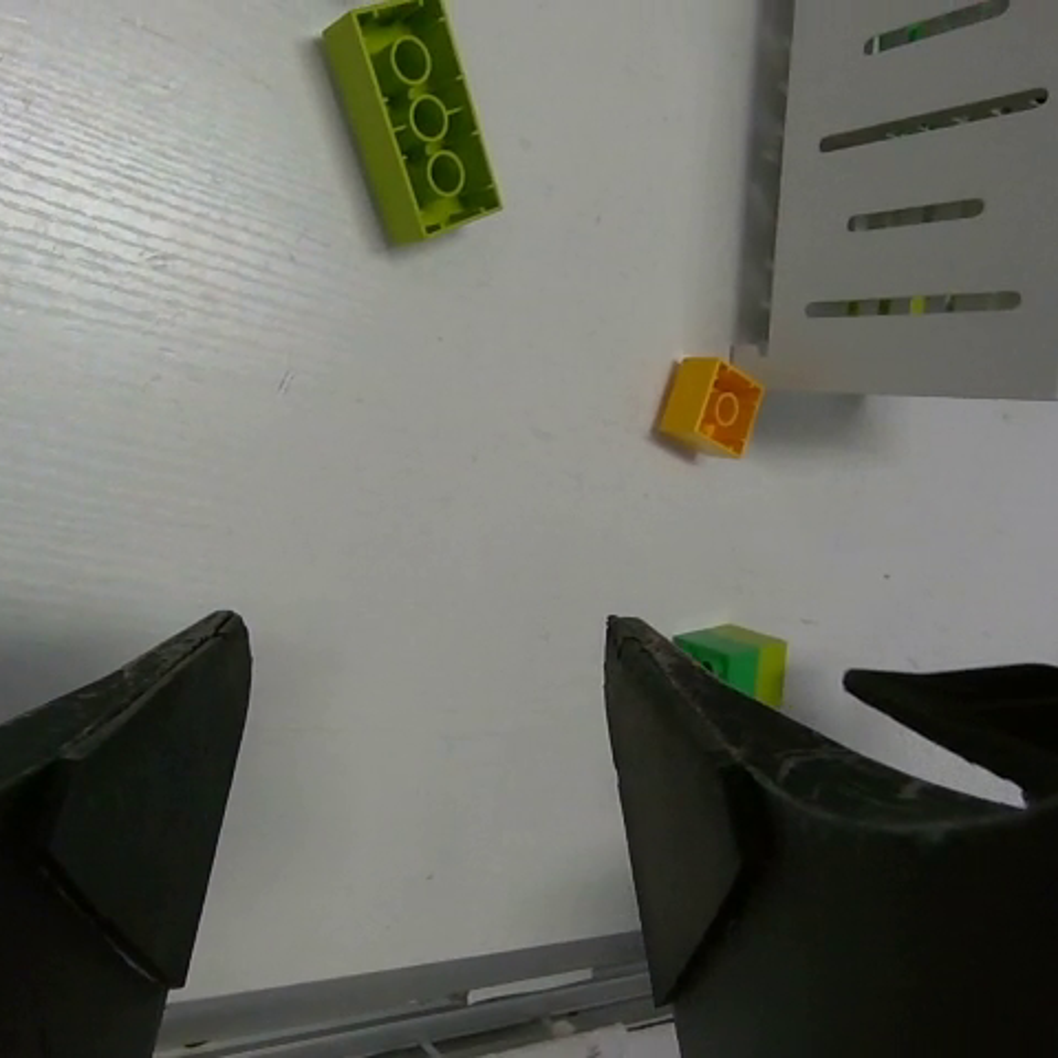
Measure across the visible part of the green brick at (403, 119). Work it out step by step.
True size ≈ 3.7 cm
Edges: (355, 136), (470, 98)
Size in the image = √((470 − 355)² + (136 − 98)²) = 121 px
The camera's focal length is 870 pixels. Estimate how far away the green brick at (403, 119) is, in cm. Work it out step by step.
Distance from the camera = focal length × true size ÷ size in the image = 870 × 3.7 ÷ 121 = 26.6 cm
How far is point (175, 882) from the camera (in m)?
0.112
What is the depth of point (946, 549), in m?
0.505
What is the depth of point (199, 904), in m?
0.124
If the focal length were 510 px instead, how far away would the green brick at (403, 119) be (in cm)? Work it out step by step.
Distance from the camera = focal length × true size ÷ size in the image = 510 × 3.7 ÷ 121 = 15.6 cm
